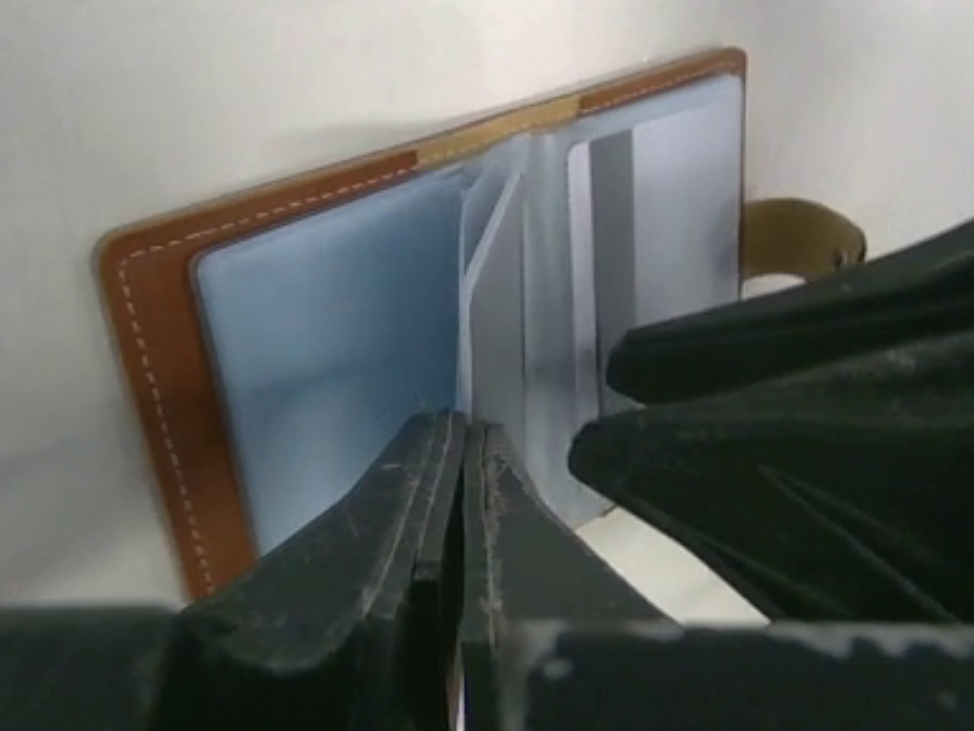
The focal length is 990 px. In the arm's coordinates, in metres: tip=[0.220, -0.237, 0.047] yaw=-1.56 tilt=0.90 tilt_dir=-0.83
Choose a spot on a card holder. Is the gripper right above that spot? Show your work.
Card holder: at (305, 328)
Where the gripper would land: (325, 361)
Gap right in the picture ≈ -0.003 m
Gap up in the picture ≈ 0.007 m
Picture right, in the arm's axes = (cos(yaw), sin(yaw)) = (cos(-1.56), sin(-1.56)) = (0.011, -1.000)
Picture up, in the arm's axes = (-sin(yaw), cos(yaw)) = (1.000, 0.011)
Move = gap right × picture right + gap up × picture up = -0.003 × (0.011, -1.000) + 0.007 × (1.000, 0.011) = (0.007, 0.003) m
New position = tip + move = (0.220, -0.237) + (0.007, 0.003) = (0.227, -0.234) m
Length of the move = √(0.007² + 0.003²) = 0.008 m
Lined up (within 0.02 m)? 0.008 < 0.02, so yes
